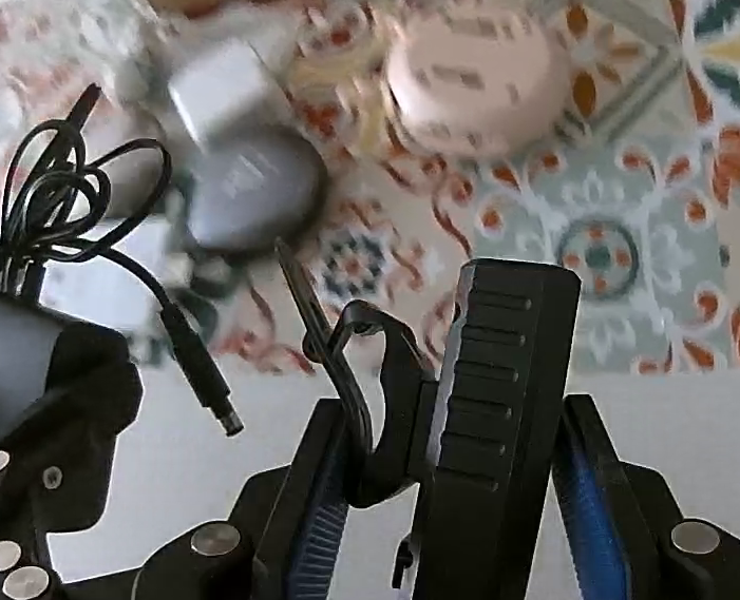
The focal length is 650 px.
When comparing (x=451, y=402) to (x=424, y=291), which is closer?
(x=451, y=402)

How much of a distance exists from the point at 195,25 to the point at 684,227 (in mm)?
280

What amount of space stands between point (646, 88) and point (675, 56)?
0.076 feet

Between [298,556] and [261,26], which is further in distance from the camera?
[261,26]

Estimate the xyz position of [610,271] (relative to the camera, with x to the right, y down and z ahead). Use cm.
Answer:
(8.4, -0.9, 21.6)

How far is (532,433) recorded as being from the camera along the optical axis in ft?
0.32

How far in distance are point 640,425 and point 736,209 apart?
0.09m

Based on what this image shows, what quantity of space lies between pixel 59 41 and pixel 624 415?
1.333 feet

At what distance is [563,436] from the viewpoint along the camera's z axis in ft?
0.33

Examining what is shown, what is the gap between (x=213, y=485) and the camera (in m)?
0.23

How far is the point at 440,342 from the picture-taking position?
226 mm

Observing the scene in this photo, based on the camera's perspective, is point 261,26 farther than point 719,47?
Yes

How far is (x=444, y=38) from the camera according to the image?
23.2cm

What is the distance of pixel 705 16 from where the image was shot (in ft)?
0.81

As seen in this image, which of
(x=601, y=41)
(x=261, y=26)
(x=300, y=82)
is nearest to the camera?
(x=601, y=41)

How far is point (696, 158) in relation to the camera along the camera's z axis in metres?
0.22

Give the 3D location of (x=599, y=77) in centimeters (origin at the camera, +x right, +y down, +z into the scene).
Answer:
(9.4, -9.3, 24.8)

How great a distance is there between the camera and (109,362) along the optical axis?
0.451 feet

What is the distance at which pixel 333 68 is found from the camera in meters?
0.29

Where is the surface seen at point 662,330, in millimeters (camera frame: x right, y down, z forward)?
(98, 11, 204)

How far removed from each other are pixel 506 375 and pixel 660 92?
19.4 cm

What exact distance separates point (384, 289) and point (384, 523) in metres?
0.08

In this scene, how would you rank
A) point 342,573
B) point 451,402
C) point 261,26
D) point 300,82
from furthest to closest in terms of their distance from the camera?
point 261,26 > point 300,82 > point 342,573 > point 451,402
